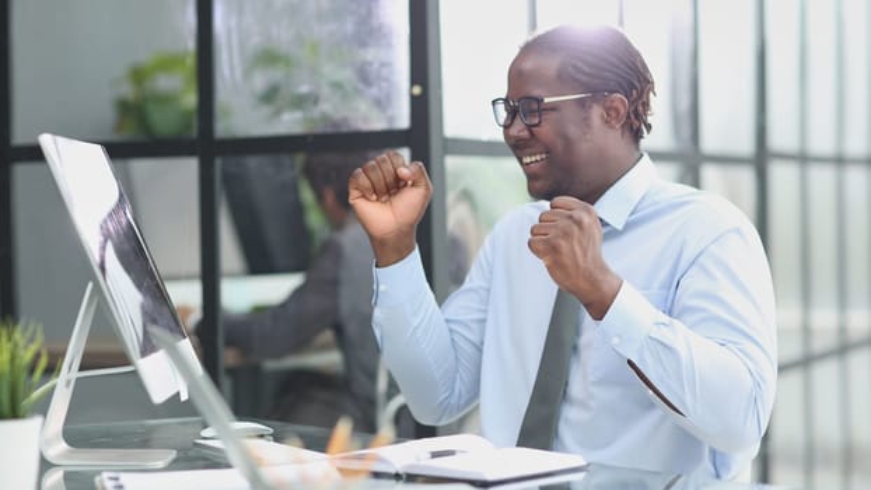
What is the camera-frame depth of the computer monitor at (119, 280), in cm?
260.1
